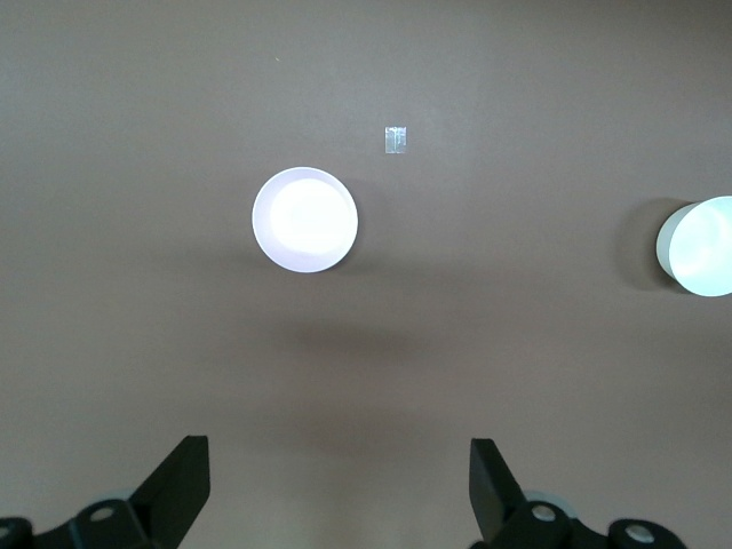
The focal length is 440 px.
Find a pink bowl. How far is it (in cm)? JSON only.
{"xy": [304, 220], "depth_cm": 53.6}
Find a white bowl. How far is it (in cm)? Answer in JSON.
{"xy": [700, 246], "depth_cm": 52.7}
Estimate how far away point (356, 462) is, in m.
0.619
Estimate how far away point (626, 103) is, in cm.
51.3
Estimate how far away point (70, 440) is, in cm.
61.3
